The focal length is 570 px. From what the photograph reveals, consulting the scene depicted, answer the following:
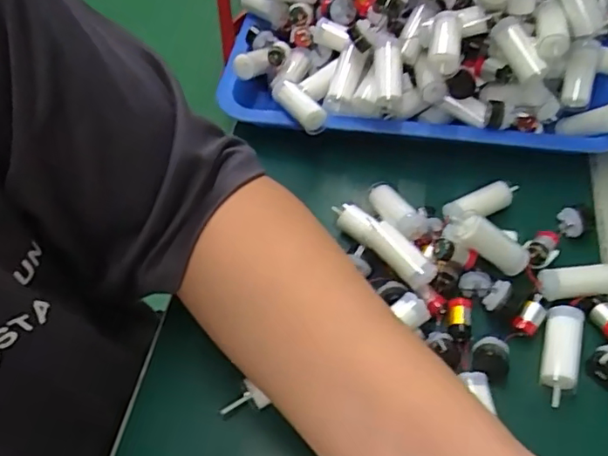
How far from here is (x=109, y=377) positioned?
1.089ft

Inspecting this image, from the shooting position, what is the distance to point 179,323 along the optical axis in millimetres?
351

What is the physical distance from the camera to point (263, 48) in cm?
48.4

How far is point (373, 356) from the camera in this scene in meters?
0.25

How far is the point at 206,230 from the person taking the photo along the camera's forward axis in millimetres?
306

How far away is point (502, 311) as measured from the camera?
0.36 metres

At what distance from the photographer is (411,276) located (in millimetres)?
361

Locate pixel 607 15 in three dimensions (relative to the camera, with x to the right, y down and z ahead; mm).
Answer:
(257, -180, 471)

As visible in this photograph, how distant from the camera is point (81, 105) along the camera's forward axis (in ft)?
0.84

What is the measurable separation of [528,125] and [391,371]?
0.28 m

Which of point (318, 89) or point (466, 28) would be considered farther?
point (318, 89)

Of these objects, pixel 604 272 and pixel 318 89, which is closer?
pixel 604 272

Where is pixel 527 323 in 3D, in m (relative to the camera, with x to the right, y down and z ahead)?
(0.142, 0.061, 0.359)

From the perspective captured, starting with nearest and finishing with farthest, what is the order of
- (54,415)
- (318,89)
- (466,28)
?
1. (54,415)
2. (466,28)
3. (318,89)

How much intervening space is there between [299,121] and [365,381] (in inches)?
10.14

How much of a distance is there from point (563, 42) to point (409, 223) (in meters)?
0.16

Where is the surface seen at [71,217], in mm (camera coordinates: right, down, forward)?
(-112, -5, 279)

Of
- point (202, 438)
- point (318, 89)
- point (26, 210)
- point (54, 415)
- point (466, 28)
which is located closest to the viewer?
point (26, 210)

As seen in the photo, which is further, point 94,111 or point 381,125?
point 381,125

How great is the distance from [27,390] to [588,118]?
41.2 centimetres

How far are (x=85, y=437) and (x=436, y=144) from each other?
319mm

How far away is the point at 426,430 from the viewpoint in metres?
0.22

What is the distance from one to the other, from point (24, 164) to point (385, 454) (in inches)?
7.48
